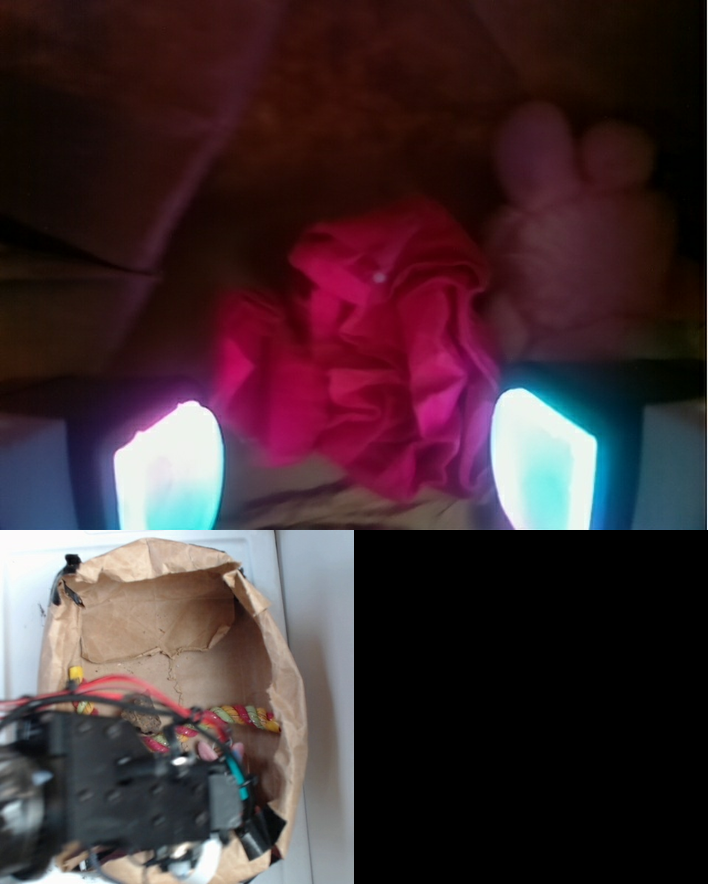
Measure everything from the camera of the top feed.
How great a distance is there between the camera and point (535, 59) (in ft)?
0.368
